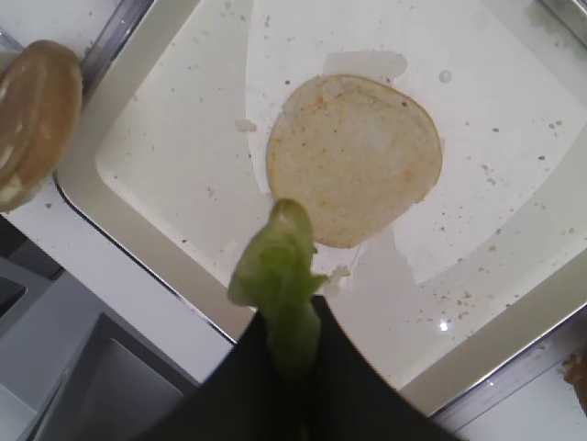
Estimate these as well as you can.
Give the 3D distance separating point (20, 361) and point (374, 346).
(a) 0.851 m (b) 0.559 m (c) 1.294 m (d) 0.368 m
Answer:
d
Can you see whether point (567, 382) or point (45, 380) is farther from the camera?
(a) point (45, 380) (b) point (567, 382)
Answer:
a
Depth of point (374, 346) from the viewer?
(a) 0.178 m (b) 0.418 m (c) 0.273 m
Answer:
c
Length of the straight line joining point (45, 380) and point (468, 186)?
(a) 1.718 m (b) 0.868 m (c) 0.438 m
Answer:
c
